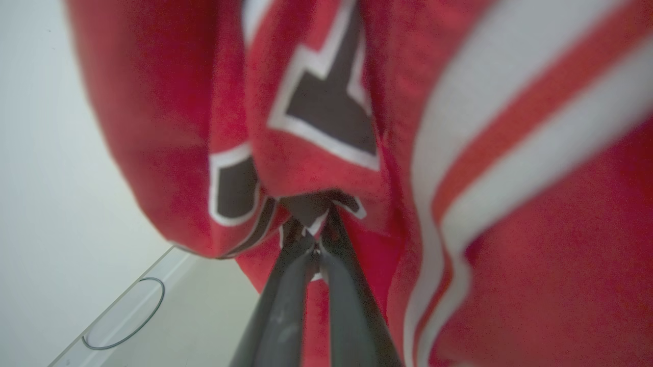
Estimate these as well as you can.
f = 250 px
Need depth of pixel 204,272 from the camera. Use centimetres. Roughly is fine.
~76 centimetres
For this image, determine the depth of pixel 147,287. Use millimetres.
~747 millimetres
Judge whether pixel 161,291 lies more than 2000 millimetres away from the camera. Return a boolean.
false
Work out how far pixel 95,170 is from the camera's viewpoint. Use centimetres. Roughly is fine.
~63 centimetres
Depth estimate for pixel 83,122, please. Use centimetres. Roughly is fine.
~60 centimetres
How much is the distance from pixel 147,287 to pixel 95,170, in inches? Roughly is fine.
~15 inches
